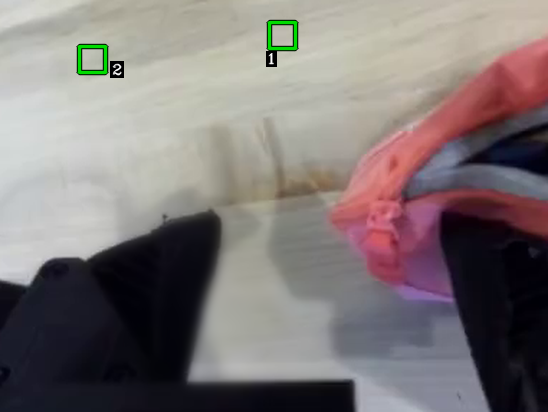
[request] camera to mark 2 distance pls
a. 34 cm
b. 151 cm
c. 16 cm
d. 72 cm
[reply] a. 34 cm
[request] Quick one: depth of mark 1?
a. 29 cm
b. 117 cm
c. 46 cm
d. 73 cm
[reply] a. 29 cm
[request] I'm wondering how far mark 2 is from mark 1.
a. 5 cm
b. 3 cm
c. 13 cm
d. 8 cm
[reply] c. 13 cm
